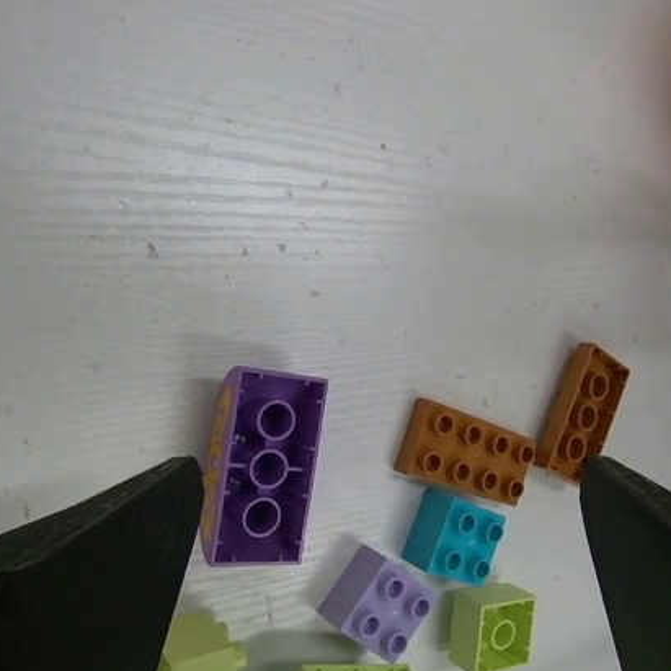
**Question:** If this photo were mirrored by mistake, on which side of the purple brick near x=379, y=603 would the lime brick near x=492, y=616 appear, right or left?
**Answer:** left

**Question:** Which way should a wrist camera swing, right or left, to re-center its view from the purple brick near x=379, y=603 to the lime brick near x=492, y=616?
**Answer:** right

